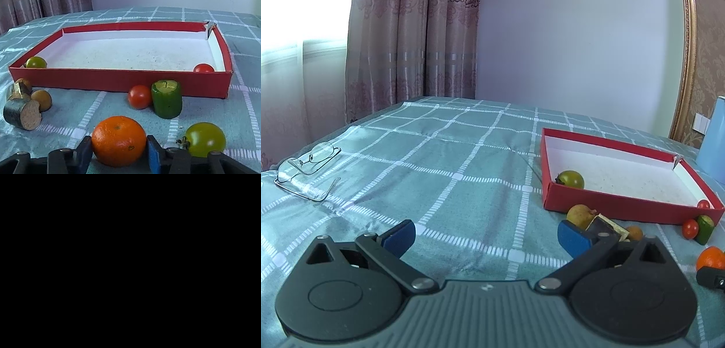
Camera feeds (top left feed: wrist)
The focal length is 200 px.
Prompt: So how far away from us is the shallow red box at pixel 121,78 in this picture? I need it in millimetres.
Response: About 222 mm.

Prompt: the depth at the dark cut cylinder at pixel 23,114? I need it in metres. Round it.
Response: Depth: 0.19 m.

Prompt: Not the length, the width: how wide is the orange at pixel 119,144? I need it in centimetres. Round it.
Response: Something like 4 cm.

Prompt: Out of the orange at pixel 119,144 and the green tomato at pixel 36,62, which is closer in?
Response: Closer: the orange

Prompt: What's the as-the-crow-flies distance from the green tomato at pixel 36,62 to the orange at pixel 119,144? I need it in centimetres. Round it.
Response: Looks like 22 cm.

